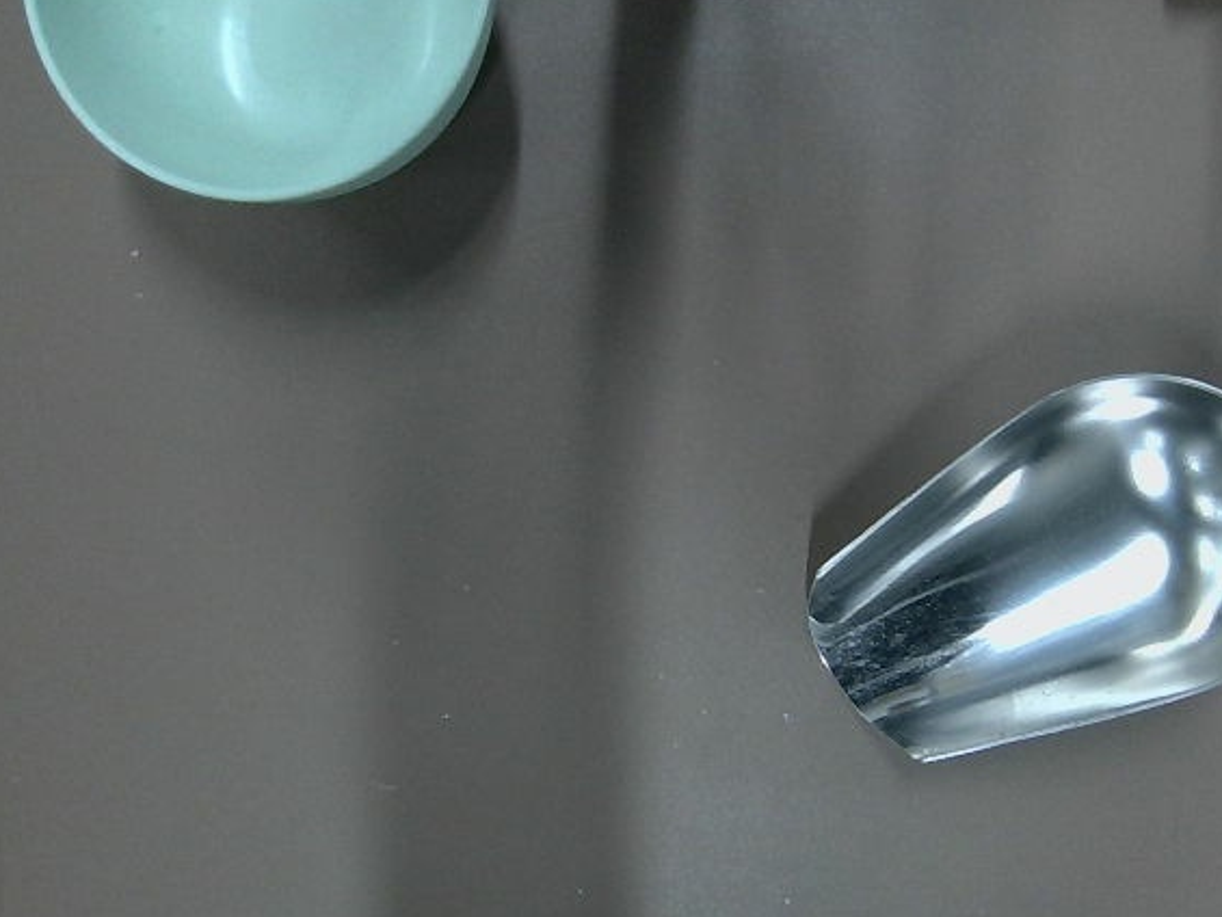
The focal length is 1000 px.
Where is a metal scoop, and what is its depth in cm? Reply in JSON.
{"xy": [1071, 563], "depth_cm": 30.4}
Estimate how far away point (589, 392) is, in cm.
32.9
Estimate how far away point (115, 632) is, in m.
0.340
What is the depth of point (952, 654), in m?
0.313
